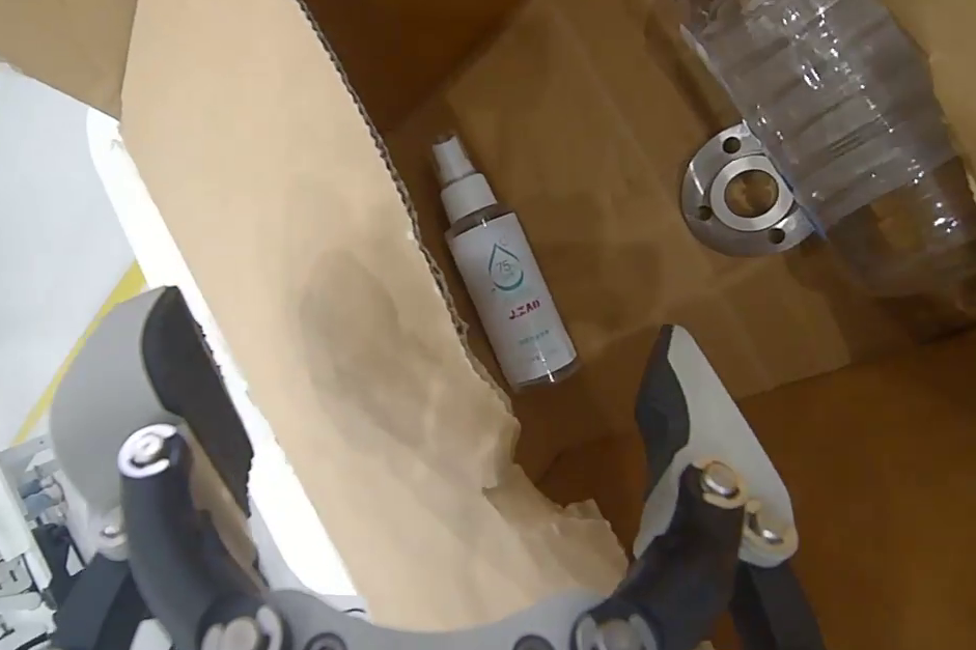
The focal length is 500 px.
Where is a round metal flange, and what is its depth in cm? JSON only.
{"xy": [744, 198], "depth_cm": 20.9}
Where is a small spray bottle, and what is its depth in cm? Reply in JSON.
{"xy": [508, 280], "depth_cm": 25.8}
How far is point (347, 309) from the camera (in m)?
0.138
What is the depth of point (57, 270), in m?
2.307
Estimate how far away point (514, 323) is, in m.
0.261
